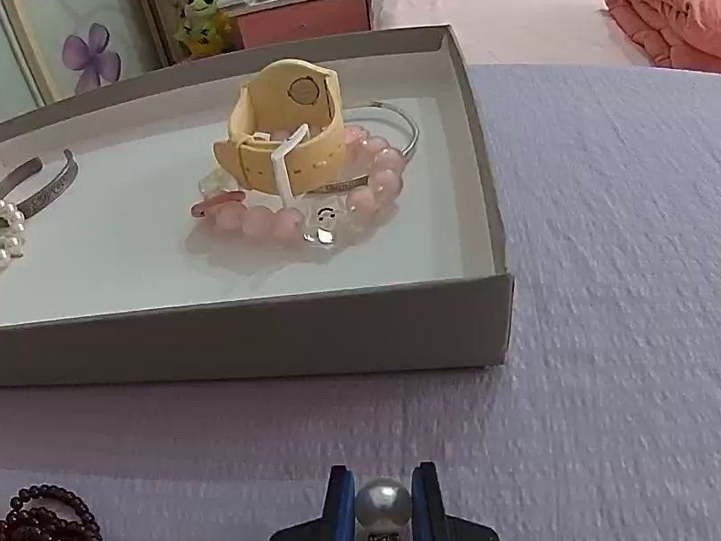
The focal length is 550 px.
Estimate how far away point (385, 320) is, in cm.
13.8
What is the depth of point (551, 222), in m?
0.195
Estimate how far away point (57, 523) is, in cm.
13.1
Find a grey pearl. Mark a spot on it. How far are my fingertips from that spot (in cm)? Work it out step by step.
Where the fingertips would meet: pixel (388, 495), depth ≈ 12.9 cm
Grey pearl: pixel (382, 503), depth ≈ 11.5 cm
Ahead = object depth - fingertip depth = 11.5 - 12.9 = -1.4 cm
Right of the fingertips ≈ -0.1 cm
Down from the fingertips ≈ -0.2 cm
Distance = sqrt(ahead^2 + right^2 + down^2) = sqrt((-1.4)^2 + (-0.1)^2 + (-0.2)^2) = 1.4 cm
